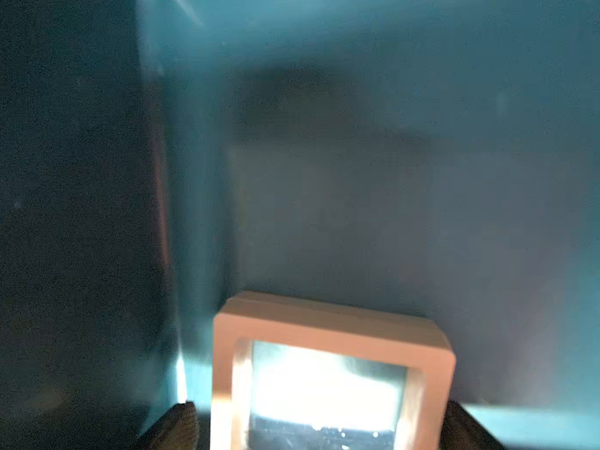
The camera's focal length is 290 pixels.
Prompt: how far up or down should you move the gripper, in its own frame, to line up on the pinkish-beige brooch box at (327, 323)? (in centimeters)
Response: 3.1 cm up.

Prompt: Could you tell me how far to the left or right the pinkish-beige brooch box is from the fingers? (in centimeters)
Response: 0.5 cm right.

